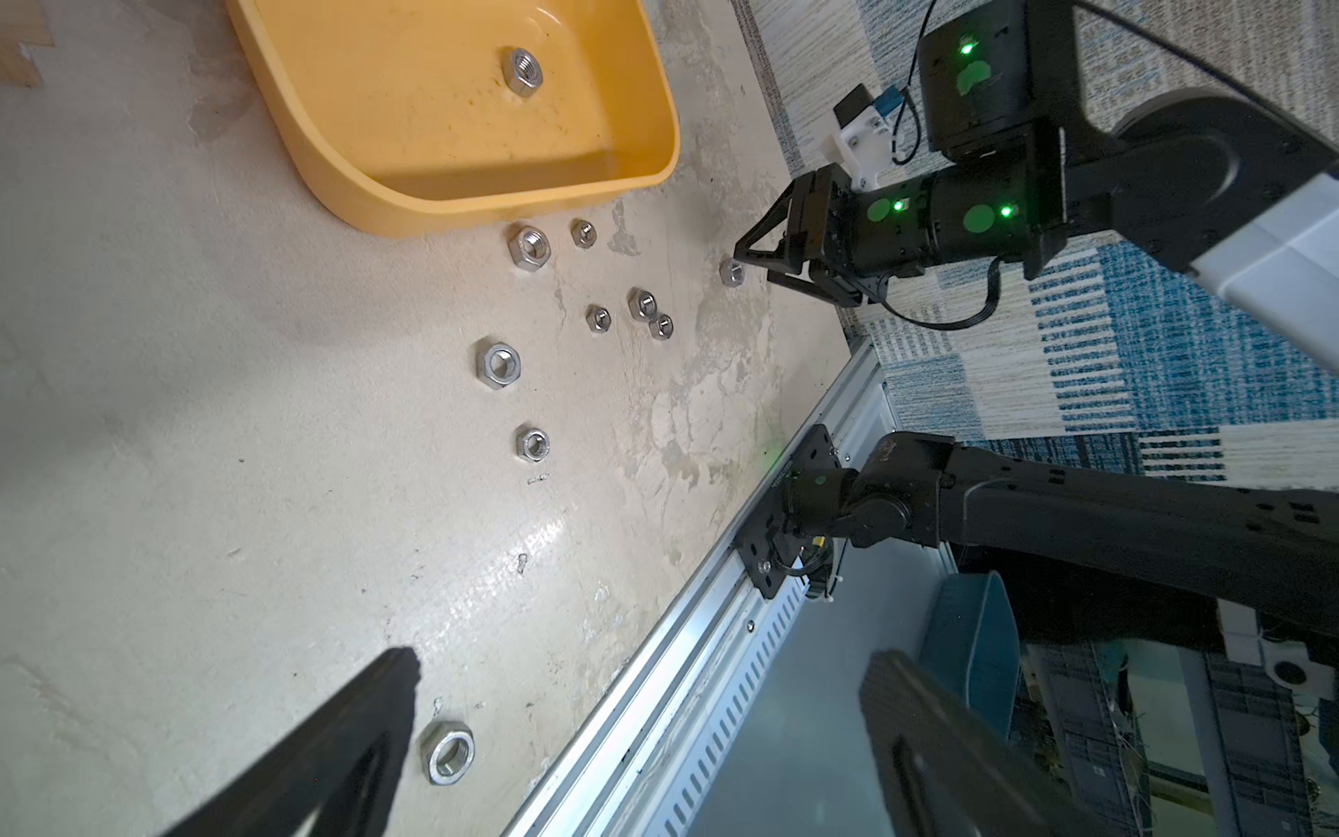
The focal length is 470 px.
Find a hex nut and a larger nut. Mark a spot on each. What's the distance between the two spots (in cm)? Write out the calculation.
Hex nut: at (448, 742), depth ~ 24.9 cm
Larger nut: at (644, 306), depth ~ 37.7 cm
Offset across the image ~ 26.3 cm
Depth offset = 37.7 - 24.9 = 12.8 cm
Total distance = sqrt(offset across the image**2 + depth offset**2) = sqrt(26.3**2 + 12.8**2) = 29.2 cm
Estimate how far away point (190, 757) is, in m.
0.187
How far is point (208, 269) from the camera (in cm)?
20.7
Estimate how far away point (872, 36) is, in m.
0.511
